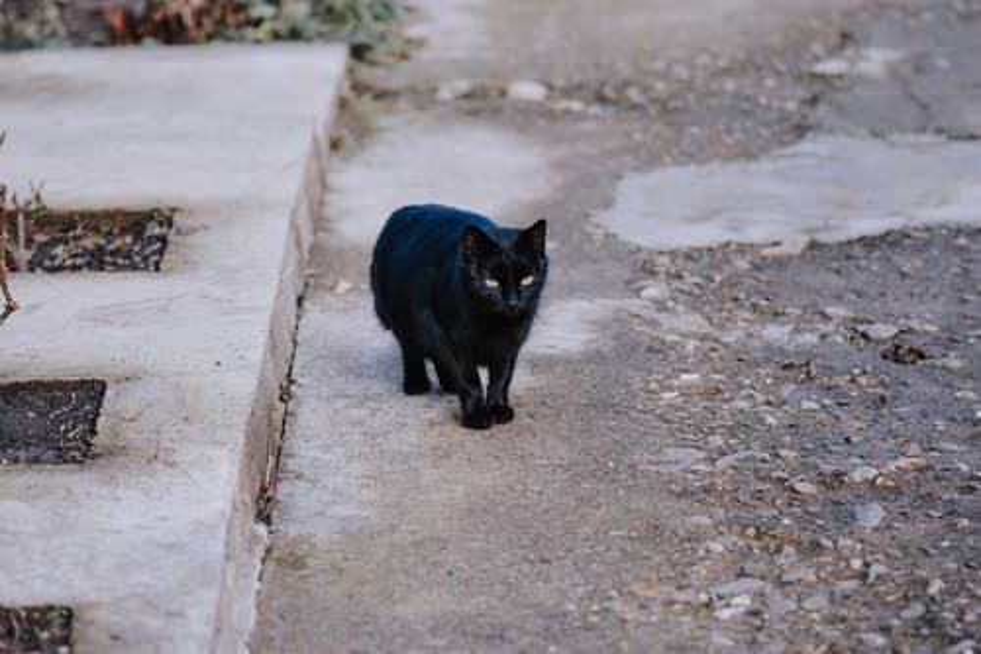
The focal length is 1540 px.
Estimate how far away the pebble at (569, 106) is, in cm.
758.6
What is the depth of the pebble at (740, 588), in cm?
344.5
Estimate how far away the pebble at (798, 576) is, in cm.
348.1
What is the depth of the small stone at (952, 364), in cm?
468.8
